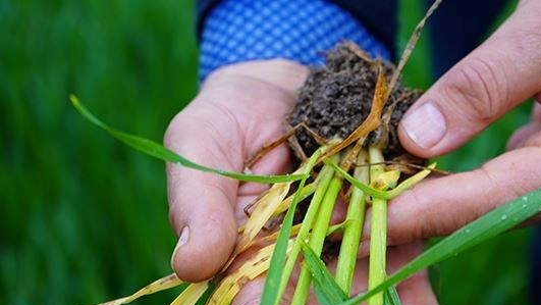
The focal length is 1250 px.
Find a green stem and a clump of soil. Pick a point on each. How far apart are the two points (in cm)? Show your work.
Green stem: at (347, 253), depth ≈ 40.2 cm
Clump of soil: at (346, 99), depth ≈ 45.9 cm
Offset across the image ≈ 5.4 cm
Depth offset = 45.9 - 40.2 = 5.7 cm
Total distance = √(offset across the image² + depth offset²) = √(5.4² + 5.7²) = 7.9 cm
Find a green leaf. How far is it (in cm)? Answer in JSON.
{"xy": [466, 242], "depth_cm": 36.4}
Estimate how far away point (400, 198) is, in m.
0.427
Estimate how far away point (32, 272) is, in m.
0.584
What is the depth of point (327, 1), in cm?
53.6
